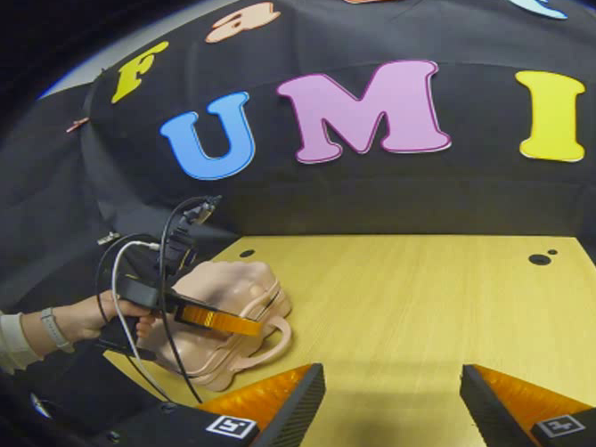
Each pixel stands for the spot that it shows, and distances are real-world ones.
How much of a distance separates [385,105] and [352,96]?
0.081 meters

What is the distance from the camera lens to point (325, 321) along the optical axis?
1.626 feet

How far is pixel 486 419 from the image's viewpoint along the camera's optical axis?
6.2 centimetres

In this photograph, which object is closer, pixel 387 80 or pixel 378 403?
pixel 378 403

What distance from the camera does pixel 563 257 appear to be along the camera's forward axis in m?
0.416

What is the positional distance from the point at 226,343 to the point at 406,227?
576 millimetres

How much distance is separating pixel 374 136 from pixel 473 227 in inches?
15.21

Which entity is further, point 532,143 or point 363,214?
point 363,214

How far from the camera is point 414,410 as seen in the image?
0.250 m

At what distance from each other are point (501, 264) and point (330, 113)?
0.582 meters

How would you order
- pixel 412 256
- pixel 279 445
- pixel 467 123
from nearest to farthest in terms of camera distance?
1. pixel 279 445
2. pixel 467 123
3. pixel 412 256

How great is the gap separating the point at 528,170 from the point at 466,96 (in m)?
0.259

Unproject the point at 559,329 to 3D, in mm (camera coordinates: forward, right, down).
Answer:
(257, 435, 184)

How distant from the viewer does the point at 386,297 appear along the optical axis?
507 millimetres

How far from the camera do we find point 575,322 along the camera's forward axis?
0.807ft

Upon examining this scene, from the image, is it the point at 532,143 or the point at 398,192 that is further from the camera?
the point at 398,192

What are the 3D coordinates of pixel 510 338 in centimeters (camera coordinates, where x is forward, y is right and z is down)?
(29.6, 33.6, 20.3)

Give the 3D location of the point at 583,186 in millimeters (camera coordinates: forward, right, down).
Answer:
(378, 679, -178)

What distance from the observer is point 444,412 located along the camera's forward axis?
8.90 inches

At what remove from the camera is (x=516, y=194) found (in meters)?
0.510

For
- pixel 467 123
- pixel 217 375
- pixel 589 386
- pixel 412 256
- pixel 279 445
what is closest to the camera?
pixel 279 445

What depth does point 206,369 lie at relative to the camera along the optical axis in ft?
1.194

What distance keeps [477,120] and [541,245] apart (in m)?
0.419
